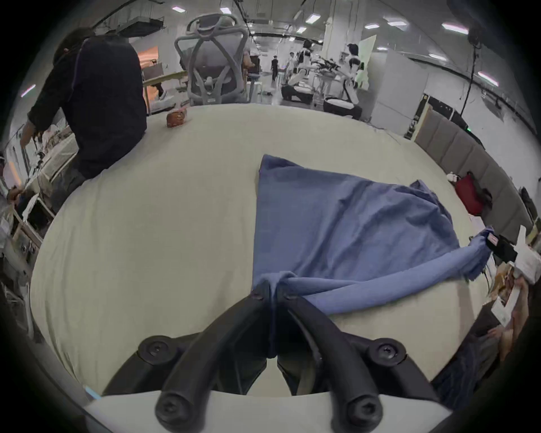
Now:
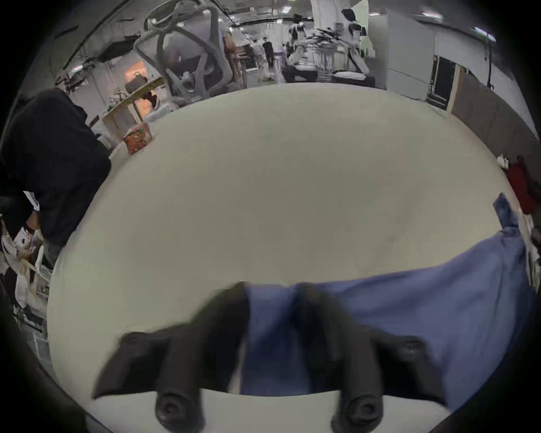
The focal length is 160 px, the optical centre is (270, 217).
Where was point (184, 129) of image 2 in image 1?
[218, 120]
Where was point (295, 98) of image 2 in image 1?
[291, 118]
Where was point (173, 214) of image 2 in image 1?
[227, 156]
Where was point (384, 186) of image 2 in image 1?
[326, 162]
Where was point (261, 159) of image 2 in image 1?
[271, 144]
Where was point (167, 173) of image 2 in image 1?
[215, 141]
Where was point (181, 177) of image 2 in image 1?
[227, 144]
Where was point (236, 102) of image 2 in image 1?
[252, 112]
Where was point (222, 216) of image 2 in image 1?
[255, 160]
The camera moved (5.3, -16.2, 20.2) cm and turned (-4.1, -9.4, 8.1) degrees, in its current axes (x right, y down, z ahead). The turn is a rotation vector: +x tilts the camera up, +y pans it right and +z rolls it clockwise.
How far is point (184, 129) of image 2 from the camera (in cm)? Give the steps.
In image 1: (218, 120)
Lens distortion: too large to triangulate
Depth by eye: about 34.5 cm
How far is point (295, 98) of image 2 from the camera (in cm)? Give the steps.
In image 1: (291, 118)
Lens distortion: too large to triangulate
Depth by eye: about 35.7 cm
